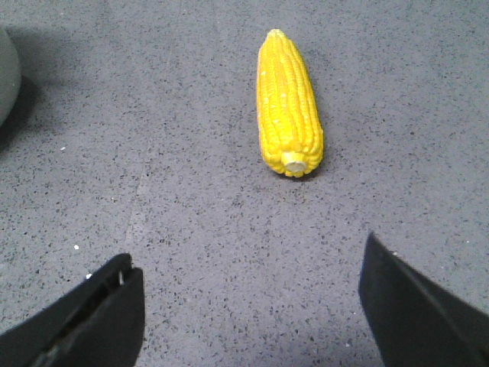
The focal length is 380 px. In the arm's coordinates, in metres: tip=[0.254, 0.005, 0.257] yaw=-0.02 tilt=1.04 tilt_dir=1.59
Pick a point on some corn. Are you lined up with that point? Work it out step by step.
Corn: pixel (289, 103)
Spot straight below the gripper: below the image
Gap right in the image ≈ 0.028 m
Gap up in the image ≈ 0.186 m
Image right, in the arm's axes = (cos(yaw), sin(yaw)) = (cos(-0.02), sin(-0.02)) = (1.000, -0.020)
Image up, in the arm's axes = (-sin(yaw), cos(yaw)) = (0.020, 1.000)
Move = gap right × image right + gap up × image up = 0.028 × (1.000, -0.020) + 0.186 × (0.020, 1.000) = (0.032, 0.185) m
Goal = tip + move = (0.254, 0.005) + (0.032, 0.185) = (0.286, 0.190) m
Length of the move = √(0.032² + 0.185²) = 0.188 m
Lined up (within 0.02 m)? 0.188 ≥ 0.02, so no
